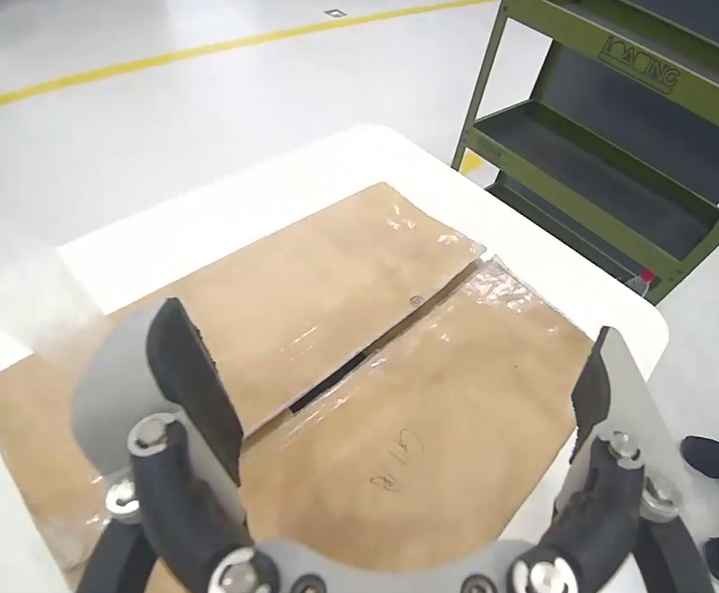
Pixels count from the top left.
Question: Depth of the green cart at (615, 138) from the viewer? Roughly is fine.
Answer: 112 centimeters.

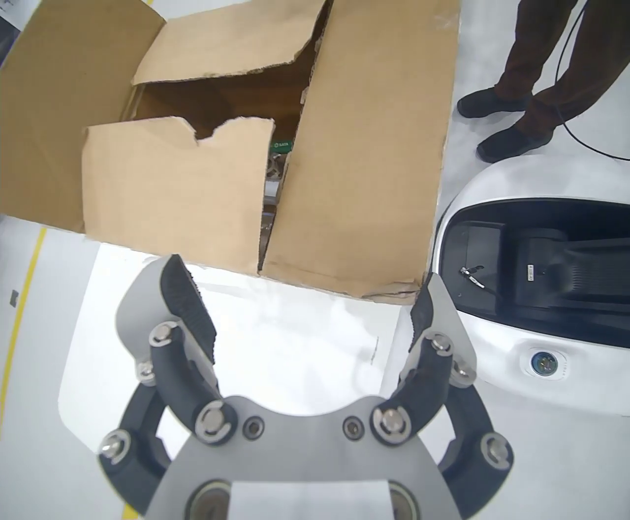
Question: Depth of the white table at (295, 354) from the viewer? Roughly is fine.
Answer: 33 centimeters.

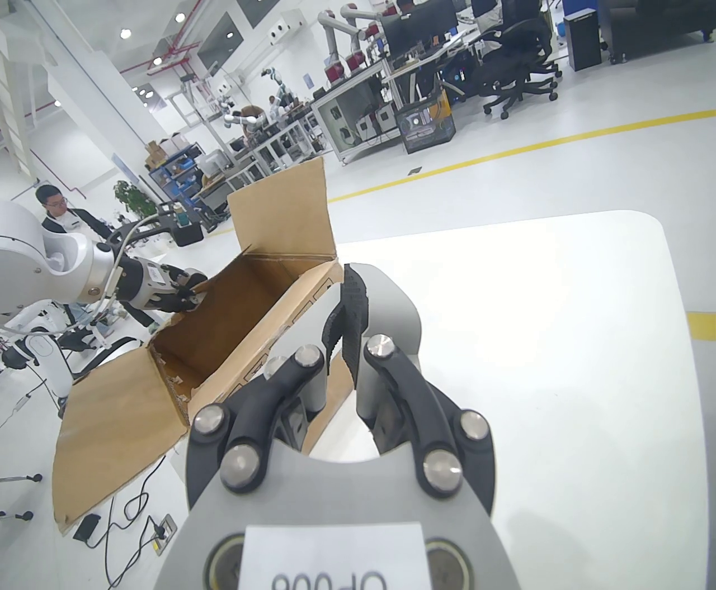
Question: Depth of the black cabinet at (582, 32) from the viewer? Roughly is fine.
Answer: 218 centimeters.

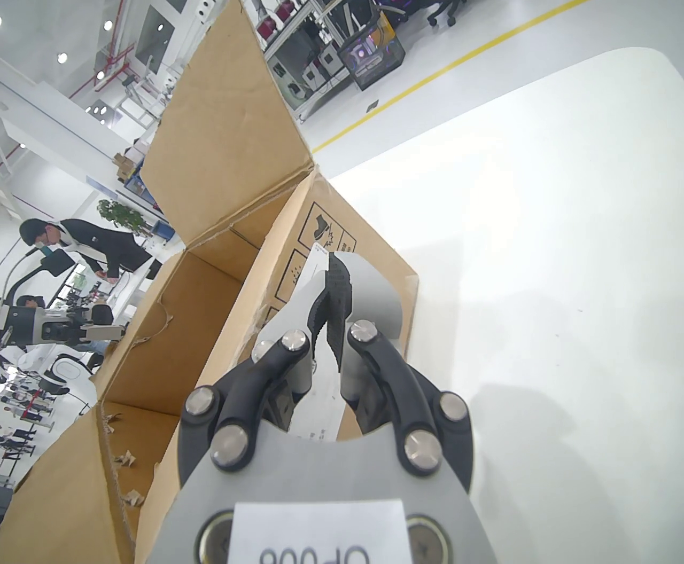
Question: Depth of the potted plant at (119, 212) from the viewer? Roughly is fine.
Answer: 490 centimeters.

